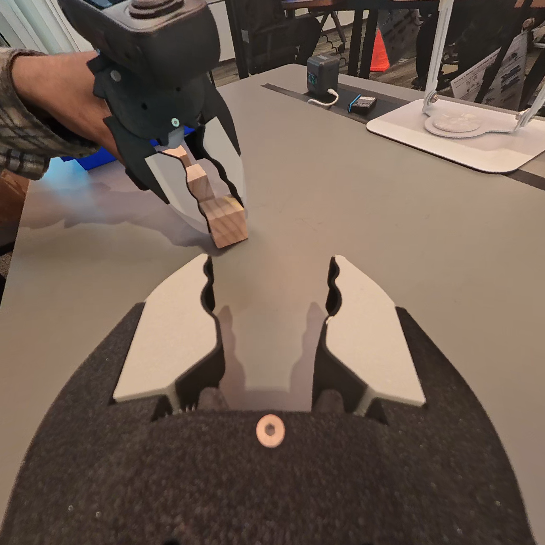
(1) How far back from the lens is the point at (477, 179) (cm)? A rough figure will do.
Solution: Roughly 28 centimetres from the viewpoint.
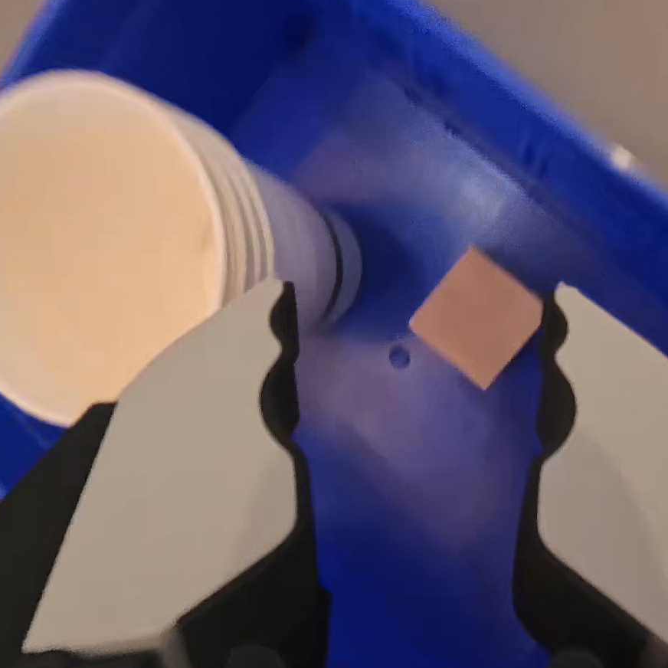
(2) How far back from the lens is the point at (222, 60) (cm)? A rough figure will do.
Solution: Roughly 27 centimetres from the viewpoint.
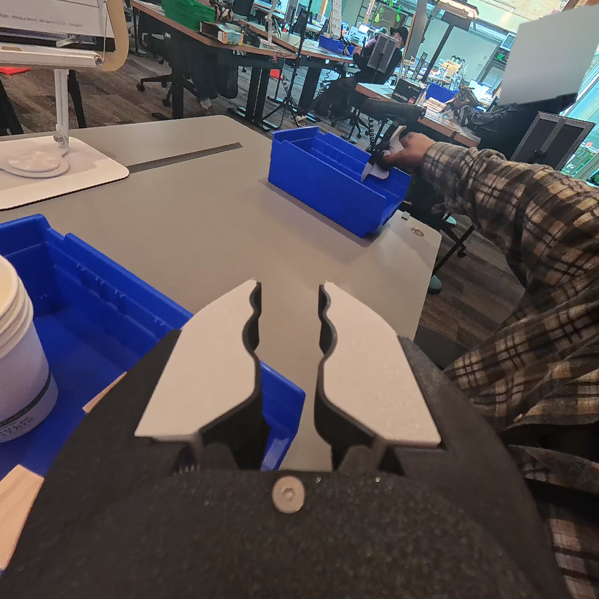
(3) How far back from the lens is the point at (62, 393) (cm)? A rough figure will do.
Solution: Roughly 24 centimetres from the viewpoint.
